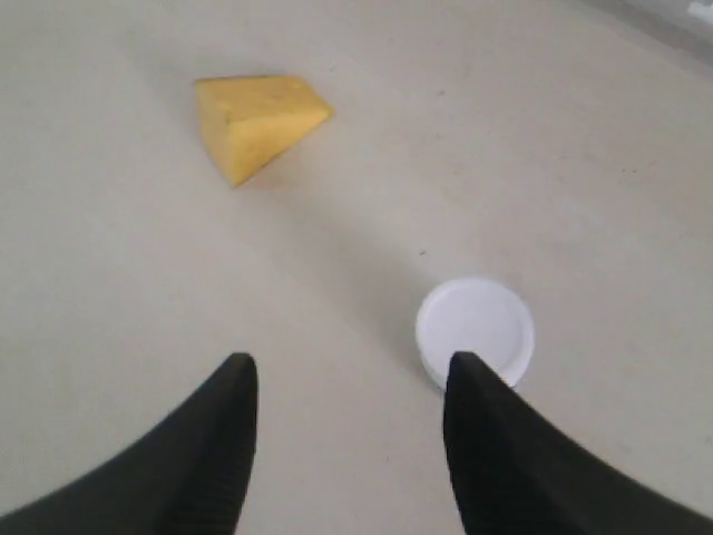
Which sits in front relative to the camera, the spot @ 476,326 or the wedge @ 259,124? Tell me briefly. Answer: Looks like the spot @ 476,326.
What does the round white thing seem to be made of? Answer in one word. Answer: Plastic
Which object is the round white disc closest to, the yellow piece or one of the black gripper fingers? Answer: The round white disc is right next to the right-hand black gripper finger.
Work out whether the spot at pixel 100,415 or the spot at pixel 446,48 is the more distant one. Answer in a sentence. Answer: I think the spot at pixel 446,48.
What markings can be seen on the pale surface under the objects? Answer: Small dark specks
